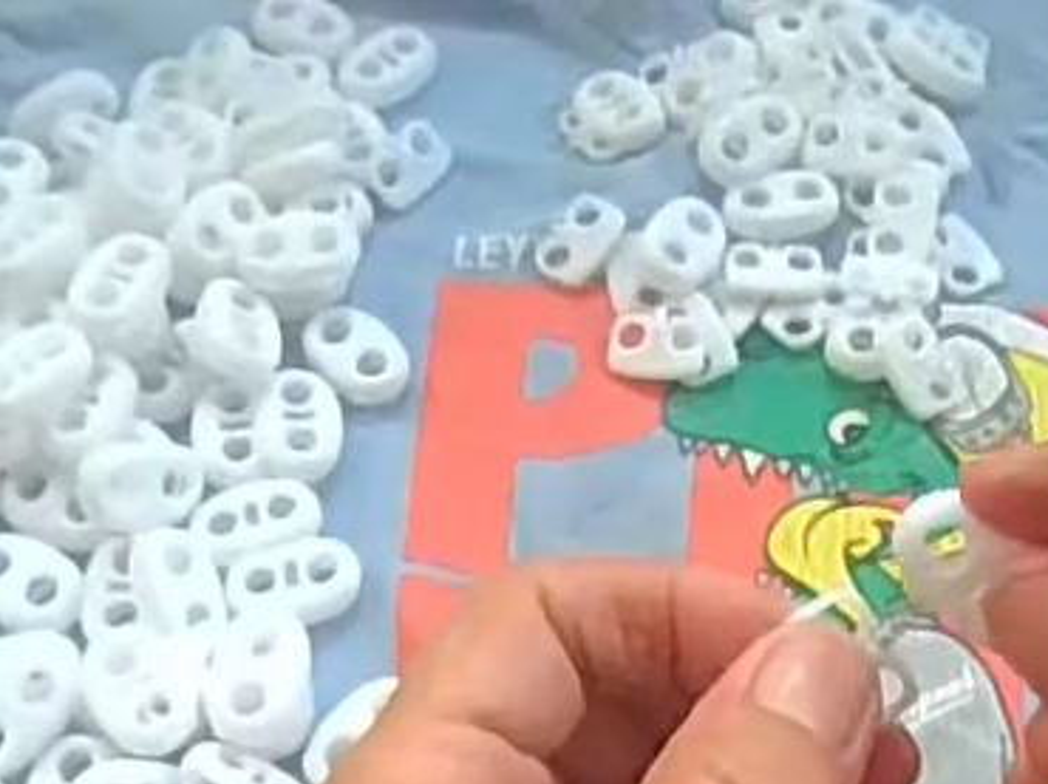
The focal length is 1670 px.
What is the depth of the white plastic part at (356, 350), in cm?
30.8
